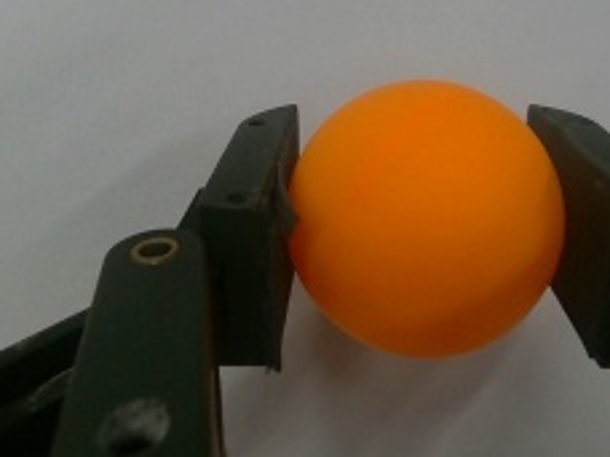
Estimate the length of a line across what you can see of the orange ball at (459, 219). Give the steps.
True span ≈ 3.9 cm
Endpoints: (300, 219), (563, 219)
Span in the image = 563 − 300 = 263 px
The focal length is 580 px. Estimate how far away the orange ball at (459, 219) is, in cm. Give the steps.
Depth = focal length × true span / span in the image = 580 × 3.9 / 263 = 8.6 cm
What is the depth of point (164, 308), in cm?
6.3
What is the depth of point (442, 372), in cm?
11.0
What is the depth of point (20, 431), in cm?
6.3
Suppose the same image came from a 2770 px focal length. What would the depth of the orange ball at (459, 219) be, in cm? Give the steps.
Depth = focal length × true span / span in the image = 2770 × 3.9 / 263 = 41.1 cm
